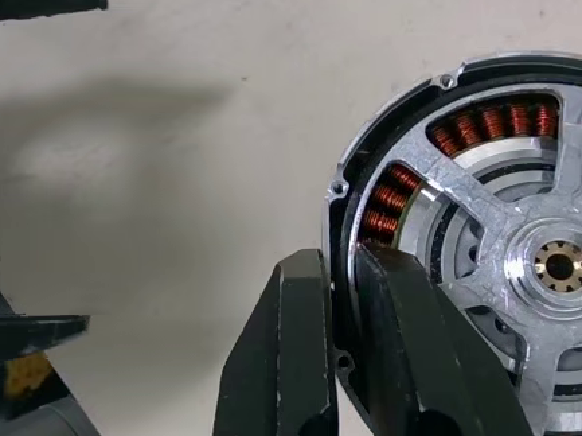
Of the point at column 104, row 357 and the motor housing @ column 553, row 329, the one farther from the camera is the point at column 104, row 357.
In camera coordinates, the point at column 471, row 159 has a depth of 0.10 meters.
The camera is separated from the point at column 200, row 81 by 0.16 meters.
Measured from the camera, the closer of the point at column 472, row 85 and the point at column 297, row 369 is the point at column 297, row 369.
